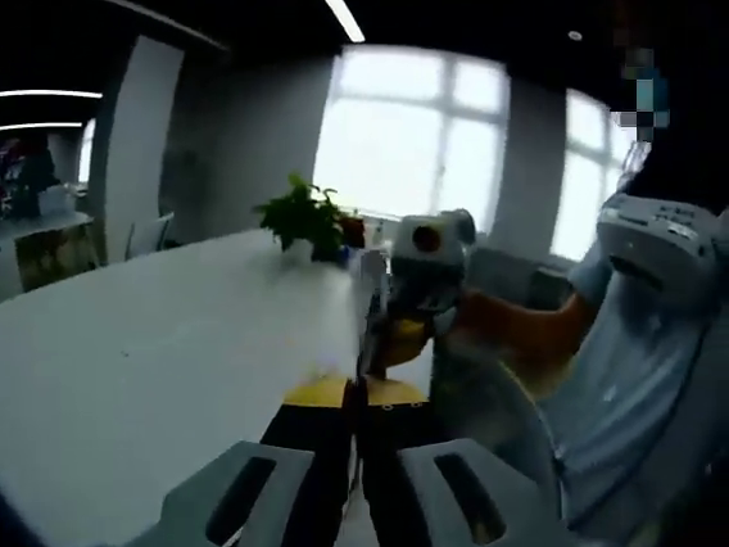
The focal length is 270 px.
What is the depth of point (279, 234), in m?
1.093
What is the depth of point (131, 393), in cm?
32.7
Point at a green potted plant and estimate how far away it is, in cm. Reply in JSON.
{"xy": [299, 215], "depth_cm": 110.4}
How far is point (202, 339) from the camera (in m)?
0.544
